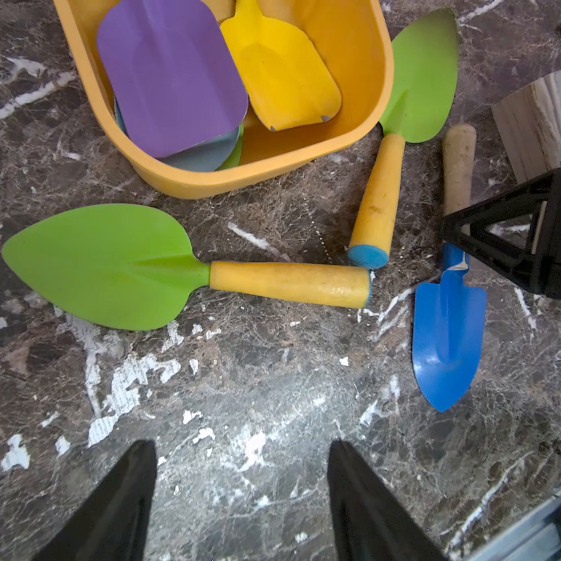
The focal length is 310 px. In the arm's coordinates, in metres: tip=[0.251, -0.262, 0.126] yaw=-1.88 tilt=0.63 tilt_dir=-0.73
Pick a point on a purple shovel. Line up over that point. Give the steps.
Purple shovel: at (181, 96)
Spot straight below the gripper: (191, 379)
Gap right in the image ≈ -0.012 m
Gap up in the image ≈ 0.157 m
Image right, in the arm's axes = (cos(yaw), sin(yaw)) = (cos(-1.88), sin(-1.88)) = (-0.304, -0.953)
Image up, in the arm's axes = (-sin(yaw), cos(yaw)) = (0.953, -0.304)
Move = gap right × image right + gap up × image up = -0.012 × (-0.304, -0.953) + 0.157 × (0.953, -0.304) = (0.153, -0.036) m
Goal = tip + move = (0.251, -0.262) + (0.153, -0.036) = (0.404, -0.298) m
Length of the move = √(0.153² + (-0.036)²) = 0.157 m
Lined up to begin with (within 0.02 m)? 0.157 ≥ 0.02, so no
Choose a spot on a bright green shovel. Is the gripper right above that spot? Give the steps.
Bright green shovel: at (424, 45)
Spot straight below the gripper: (191, 379)
Gap right in the image ≈ 0.179 m
Gap up in the image ≈ 0.239 m
Image right, in the arm's axes = (cos(yaw), sin(yaw)) = (cos(-1.88), sin(-1.88)) = (-0.304, -0.953)
Image up, in the arm's axes = (-sin(yaw), cos(yaw)) = (0.953, -0.304)
Move = gap right × image right + gap up × image up = 0.179 × (-0.304, -0.953) + 0.239 × (0.953, -0.304) = (0.173, -0.243) m
Goal = tip + move = (0.251, -0.262) + (0.173, -0.243) = (0.424, -0.505) m
Length of the move = √(0.173² + (-0.243)²) = 0.298 m
Lined up (within 0.02 m)? 0.298 ≥ 0.02, so no
